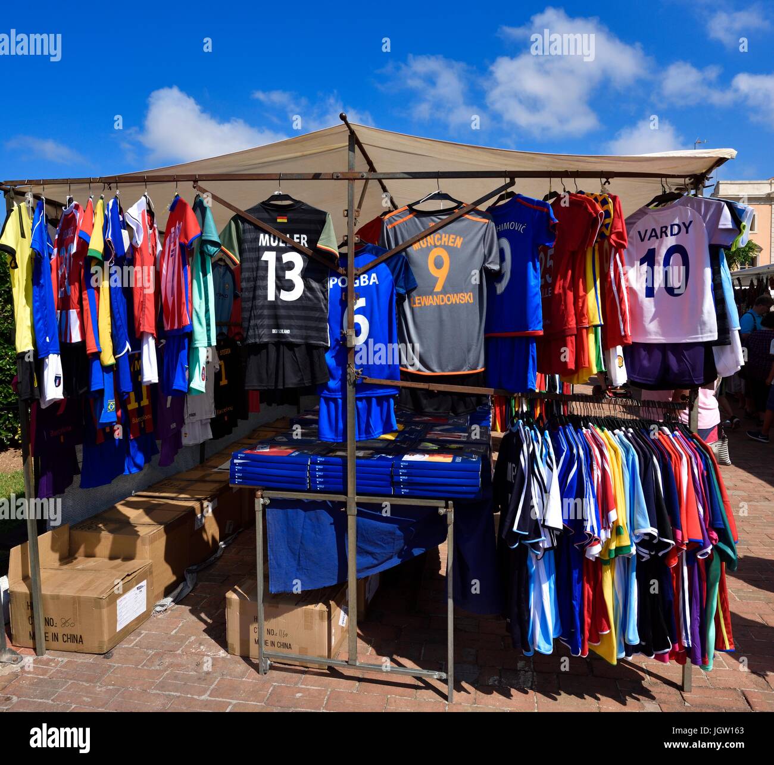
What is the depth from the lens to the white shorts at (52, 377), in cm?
353.7
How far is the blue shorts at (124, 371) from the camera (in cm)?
371.7
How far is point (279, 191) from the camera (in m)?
3.740
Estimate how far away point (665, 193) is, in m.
3.643
